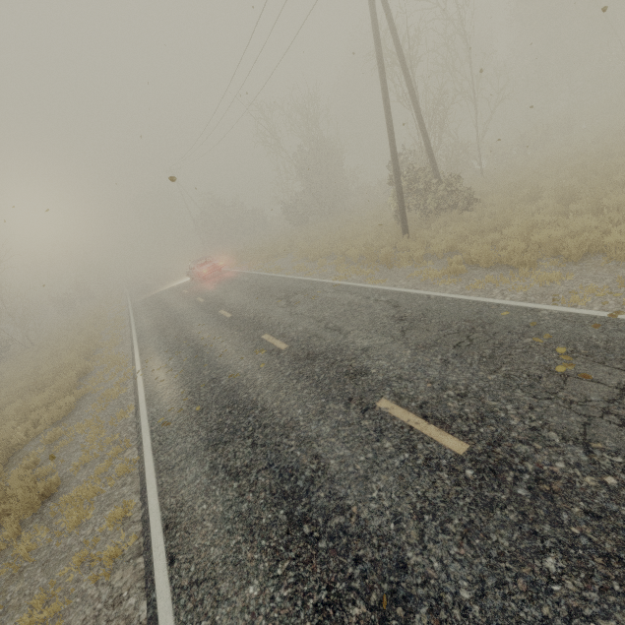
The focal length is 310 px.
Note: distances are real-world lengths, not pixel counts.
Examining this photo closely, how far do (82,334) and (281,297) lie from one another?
16348 millimetres

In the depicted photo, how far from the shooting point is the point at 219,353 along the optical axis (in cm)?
925

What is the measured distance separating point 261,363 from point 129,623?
4.78m

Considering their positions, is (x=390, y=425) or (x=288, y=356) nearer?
(x=390, y=425)

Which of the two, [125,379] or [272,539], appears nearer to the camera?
[272,539]

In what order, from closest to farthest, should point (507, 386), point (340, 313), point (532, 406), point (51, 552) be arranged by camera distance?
point (532, 406)
point (507, 386)
point (51, 552)
point (340, 313)

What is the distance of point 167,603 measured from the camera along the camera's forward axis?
3.55 meters

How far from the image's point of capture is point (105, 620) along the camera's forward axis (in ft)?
12.5

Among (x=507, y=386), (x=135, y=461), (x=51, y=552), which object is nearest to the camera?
(x=507, y=386)

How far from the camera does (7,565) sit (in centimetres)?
512

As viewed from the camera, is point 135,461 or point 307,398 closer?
point 307,398

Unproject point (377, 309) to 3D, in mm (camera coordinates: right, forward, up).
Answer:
(1684, 8178, 80)

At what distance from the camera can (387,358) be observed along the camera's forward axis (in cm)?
600

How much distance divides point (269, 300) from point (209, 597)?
9574 millimetres

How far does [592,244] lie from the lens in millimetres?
7263

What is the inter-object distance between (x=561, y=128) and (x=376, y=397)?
1127 inches

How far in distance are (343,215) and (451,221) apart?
13719 millimetres

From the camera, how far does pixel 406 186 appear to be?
15.3 m

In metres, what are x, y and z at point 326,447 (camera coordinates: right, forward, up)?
(0.20, 4.59, -1.96)

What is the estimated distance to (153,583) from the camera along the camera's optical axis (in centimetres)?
386

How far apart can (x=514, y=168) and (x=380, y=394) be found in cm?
1985
